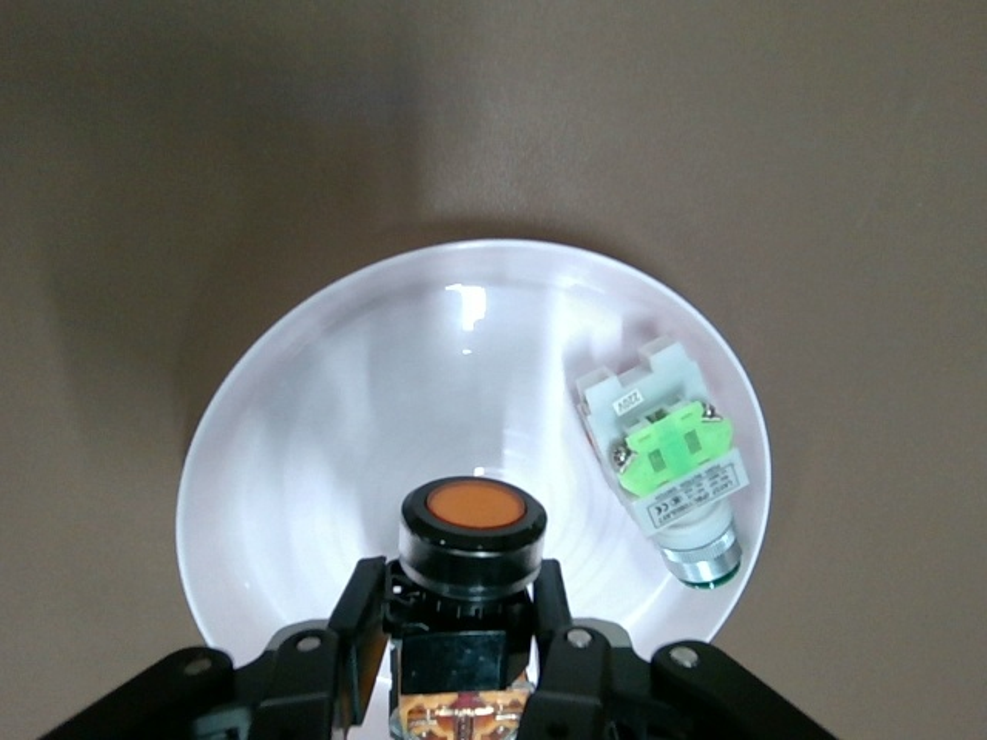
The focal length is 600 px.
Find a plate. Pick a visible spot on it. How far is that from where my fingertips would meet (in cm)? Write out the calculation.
Where the fingertips would meet: at (457, 589), depth: about 16.4 cm
Plate: at (426, 369), depth: about 18.0 cm
Ahead = object depth - fingertip depth = 18.0 - 16.4 = 1.6 cm
Right of the fingertips: about -1.0 cm
Down from the fingertips: about -6.1 cm
Total distance = sqrt(ahead^2 + right^2 + down^2) = sqrt(1.6^2 + (-1.0)^2 + (-6.1)^2) = 6.4 cm
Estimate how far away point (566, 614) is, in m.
0.129
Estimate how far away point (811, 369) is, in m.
0.207
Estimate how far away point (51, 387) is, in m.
0.166
